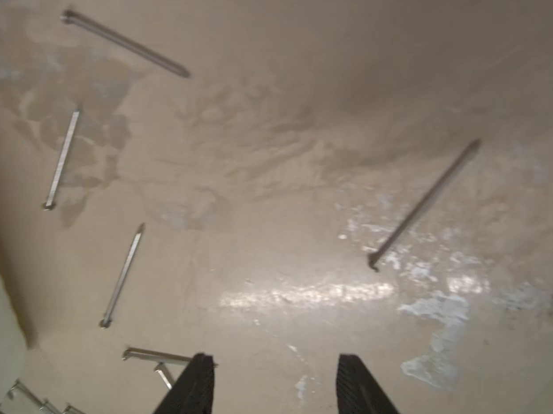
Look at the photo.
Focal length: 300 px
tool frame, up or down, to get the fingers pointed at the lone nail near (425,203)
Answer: up
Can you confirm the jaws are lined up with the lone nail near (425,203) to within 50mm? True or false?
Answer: false
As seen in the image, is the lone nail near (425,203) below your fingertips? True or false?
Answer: false
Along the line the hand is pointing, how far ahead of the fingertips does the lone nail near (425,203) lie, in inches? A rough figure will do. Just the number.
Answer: 3
